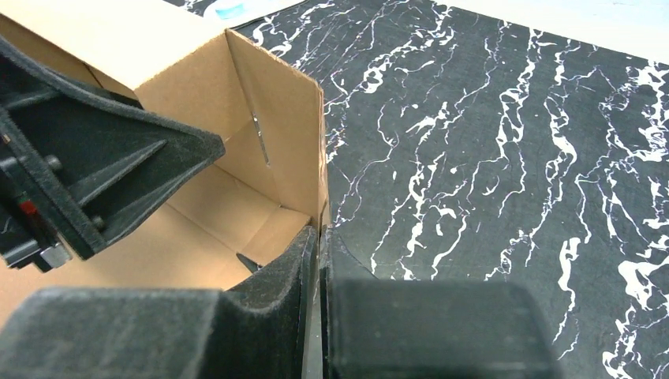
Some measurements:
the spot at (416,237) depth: 309 millimeters.
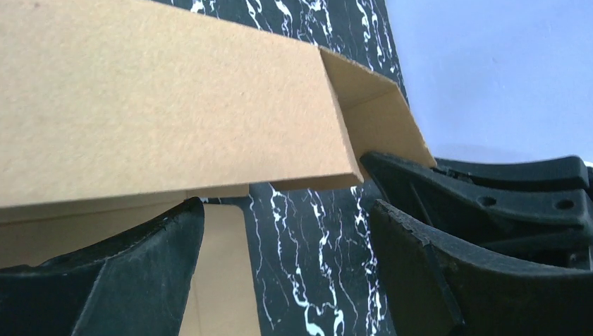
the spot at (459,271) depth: 71 millimeters.
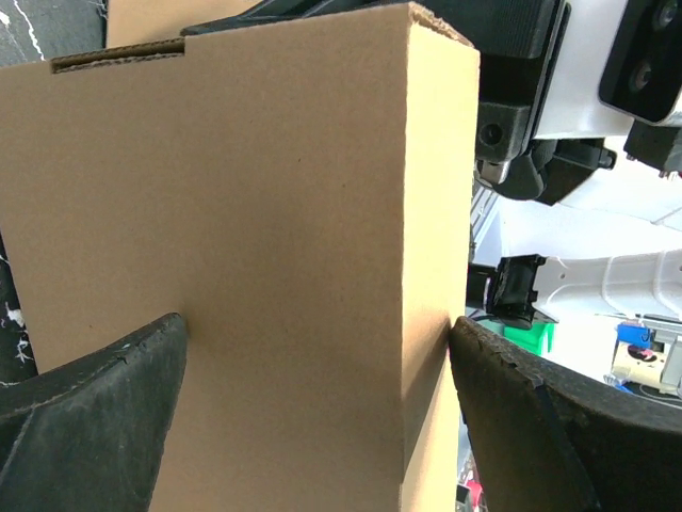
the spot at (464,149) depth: 141 millimeters.
